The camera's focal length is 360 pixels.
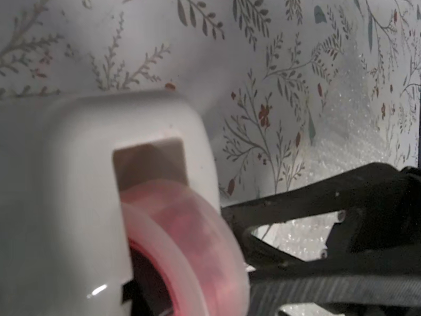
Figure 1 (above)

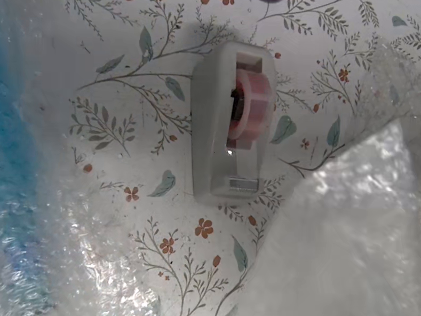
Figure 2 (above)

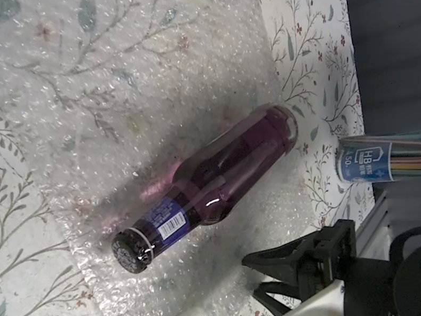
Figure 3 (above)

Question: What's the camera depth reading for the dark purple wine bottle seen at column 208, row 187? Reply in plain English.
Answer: From the look of it, the dark purple wine bottle seen at column 208, row 187 is 10.1 inches from the camera.

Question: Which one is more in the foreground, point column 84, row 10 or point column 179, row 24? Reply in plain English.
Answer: Of point column 84, row 10 and point column 179, row 24, the lower depth value goes to point column 84, row 10.

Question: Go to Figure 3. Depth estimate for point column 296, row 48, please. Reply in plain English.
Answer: In camera coordinates, point column 296, row 48 has a depth of 18.9 inches.

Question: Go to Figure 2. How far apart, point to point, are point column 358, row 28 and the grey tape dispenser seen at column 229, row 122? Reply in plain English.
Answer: The vector from point column 358, row 28 to the grey tape dispenser seen at column 229, row 122 has a length of 8.5 inches.

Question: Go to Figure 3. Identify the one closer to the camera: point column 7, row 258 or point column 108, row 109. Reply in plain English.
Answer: Looking at point column 7, row 258 and point column 108, row 109, what sits nearer the lens is point column 7, row 258.

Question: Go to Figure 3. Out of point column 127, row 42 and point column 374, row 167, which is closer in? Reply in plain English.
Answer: Between point column 127, row 42 and point column 374, row 167, the one more in the foreground is point column 127, row 42.

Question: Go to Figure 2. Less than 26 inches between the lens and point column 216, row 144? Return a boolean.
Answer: true

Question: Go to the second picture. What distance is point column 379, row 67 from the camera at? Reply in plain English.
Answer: Point column 379, row 67 is at a depth of 16.5 inches.

